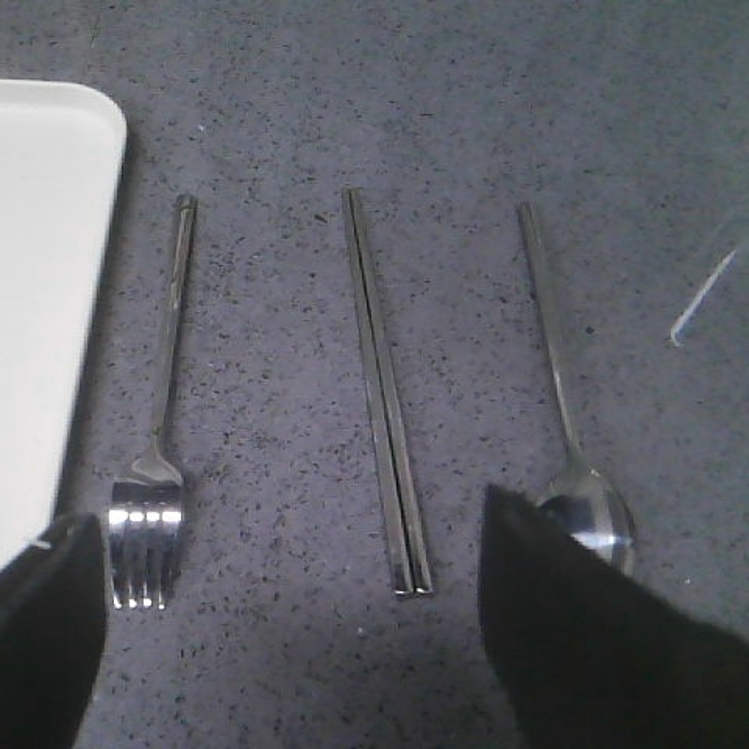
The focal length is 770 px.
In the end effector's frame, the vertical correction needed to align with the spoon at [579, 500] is 7.7 cm down.
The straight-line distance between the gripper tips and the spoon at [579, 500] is 19.7 cm.
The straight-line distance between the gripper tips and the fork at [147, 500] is 16.7 cm.
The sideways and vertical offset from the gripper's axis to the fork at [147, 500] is 5.2 cm left and 7.4 cm down.
